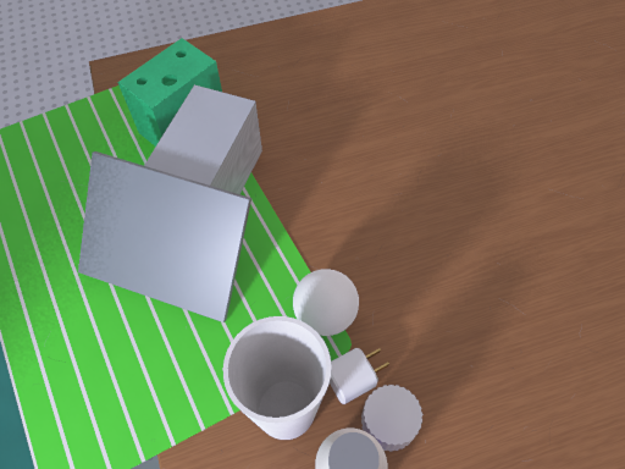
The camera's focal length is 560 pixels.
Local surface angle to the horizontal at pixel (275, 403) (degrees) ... 0
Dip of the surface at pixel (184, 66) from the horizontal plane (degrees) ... 0
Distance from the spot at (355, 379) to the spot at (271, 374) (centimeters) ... 6.4
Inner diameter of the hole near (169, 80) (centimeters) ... 1.4
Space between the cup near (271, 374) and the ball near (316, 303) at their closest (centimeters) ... 3.2
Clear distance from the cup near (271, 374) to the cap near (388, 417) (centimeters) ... 3.3
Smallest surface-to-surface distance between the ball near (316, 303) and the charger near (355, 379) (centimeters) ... 1.7
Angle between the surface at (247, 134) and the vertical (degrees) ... 0
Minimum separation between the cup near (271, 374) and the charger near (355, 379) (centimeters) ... 1.5
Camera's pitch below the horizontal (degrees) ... 60
